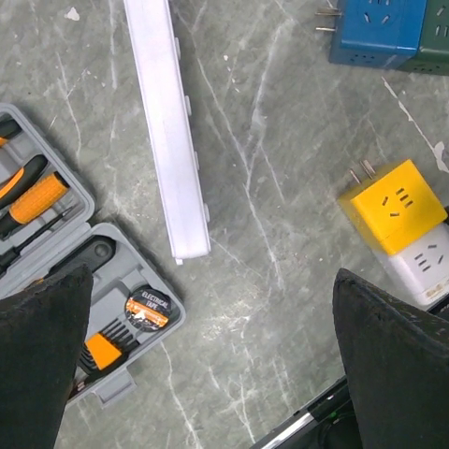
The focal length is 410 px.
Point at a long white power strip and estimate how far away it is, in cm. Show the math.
Position in the image: (154, 42)
Opposite edges: (148, 133), (188, 125)
Span in the image = √((188 − 148)² + (133 − 125)²) = 41 px
Physical span ≈ 2.9 cm
Distance = focal length × physical span / span in the image = 410 × 2.9 / 41 = 29.0 cm
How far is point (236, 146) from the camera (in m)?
0.38
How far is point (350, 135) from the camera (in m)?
0.38
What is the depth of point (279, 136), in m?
0.38
